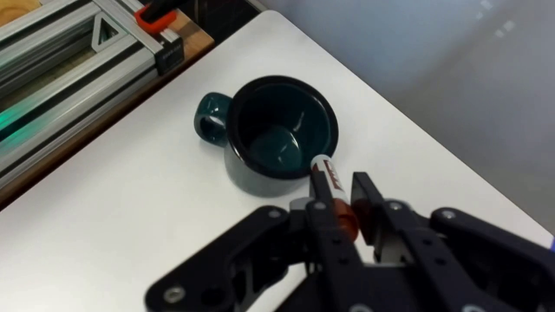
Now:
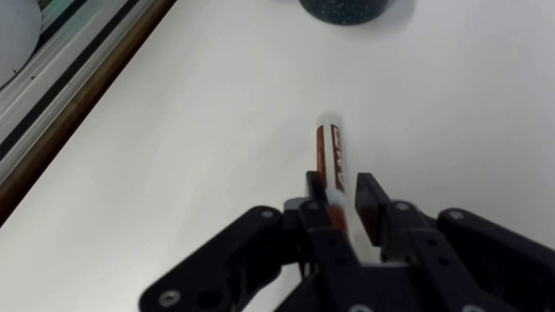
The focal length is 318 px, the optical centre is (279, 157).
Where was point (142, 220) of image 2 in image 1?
out of view
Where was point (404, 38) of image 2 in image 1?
hidden
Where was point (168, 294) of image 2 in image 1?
on the gripper
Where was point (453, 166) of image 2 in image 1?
out of view
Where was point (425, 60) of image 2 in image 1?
hidden
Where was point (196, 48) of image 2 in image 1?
[113, 179]
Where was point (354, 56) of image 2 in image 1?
hidden
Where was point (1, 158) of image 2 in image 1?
out of view
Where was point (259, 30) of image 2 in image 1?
[178, 177]
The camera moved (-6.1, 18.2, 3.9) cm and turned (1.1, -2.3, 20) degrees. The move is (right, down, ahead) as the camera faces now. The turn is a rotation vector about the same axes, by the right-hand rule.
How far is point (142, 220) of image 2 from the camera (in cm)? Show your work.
Match in image 1: out of view, so can't triangulate
Depth ≈ 22.1 cm
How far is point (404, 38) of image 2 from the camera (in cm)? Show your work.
Match in image 1: hidden, so can't triangulate
Depth ≈ 30.1 cm
